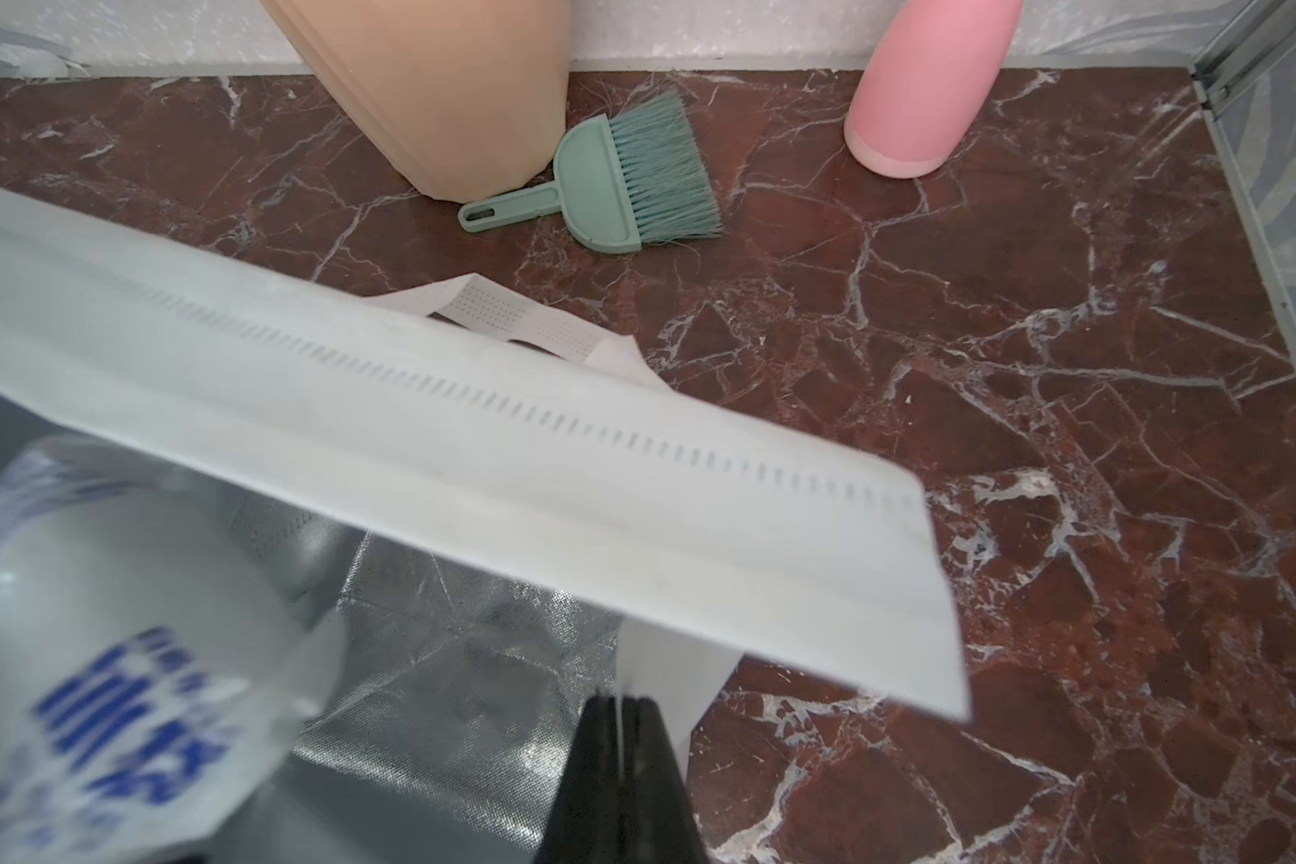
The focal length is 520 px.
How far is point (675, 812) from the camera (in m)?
0.07
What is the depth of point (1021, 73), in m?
0.43
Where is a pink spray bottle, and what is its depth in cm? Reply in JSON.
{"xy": [940, 51], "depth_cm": 32.9}
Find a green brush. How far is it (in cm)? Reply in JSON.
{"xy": [631, 196], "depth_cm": 40.4}
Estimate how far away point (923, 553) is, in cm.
8.3
